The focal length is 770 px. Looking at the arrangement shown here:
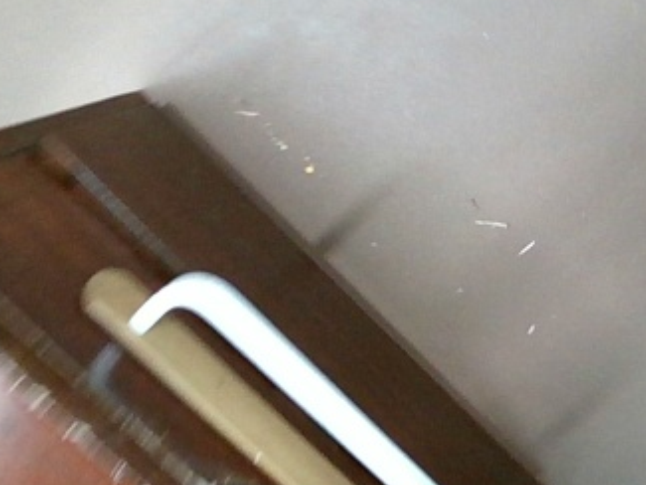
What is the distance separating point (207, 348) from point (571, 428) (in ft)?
0.774

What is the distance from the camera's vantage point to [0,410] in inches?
9.60

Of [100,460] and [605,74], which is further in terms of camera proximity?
[605,74]

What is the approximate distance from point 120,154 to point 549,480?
300 mm

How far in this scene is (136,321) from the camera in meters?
0.281

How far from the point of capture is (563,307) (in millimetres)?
408

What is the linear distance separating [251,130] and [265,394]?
0.166 metres

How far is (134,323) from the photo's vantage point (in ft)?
0.922

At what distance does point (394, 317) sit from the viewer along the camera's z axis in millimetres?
433

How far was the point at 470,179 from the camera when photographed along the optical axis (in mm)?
399

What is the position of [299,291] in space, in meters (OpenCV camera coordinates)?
(-0.011, 0.025, 0.388)

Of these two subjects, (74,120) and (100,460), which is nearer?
(100,460)

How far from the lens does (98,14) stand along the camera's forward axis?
420mm

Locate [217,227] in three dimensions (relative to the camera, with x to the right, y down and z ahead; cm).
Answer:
(-4.9, -0.7, 37.2)

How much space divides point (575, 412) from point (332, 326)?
152 mm

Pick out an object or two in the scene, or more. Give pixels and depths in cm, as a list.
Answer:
- handle (315, 404): 28.0 cm

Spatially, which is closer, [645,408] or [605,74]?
[605,74]

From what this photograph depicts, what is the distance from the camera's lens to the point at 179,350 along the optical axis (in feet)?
0.949
